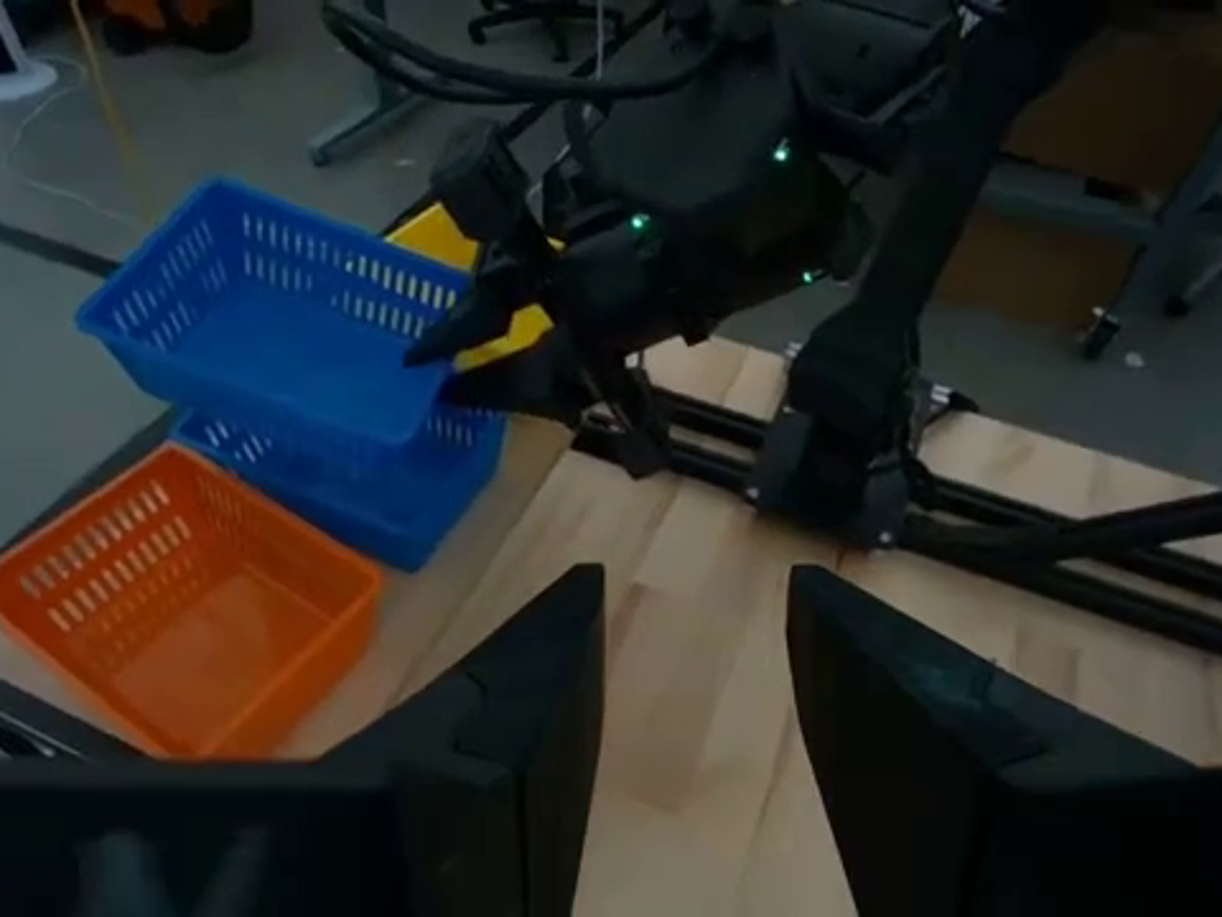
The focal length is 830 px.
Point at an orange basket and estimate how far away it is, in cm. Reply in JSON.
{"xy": [184, 599], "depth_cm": 41.6}
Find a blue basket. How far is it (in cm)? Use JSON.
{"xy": [258, 317], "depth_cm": 48.7}
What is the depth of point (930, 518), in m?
0.664
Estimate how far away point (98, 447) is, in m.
1.782
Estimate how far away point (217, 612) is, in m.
0.412
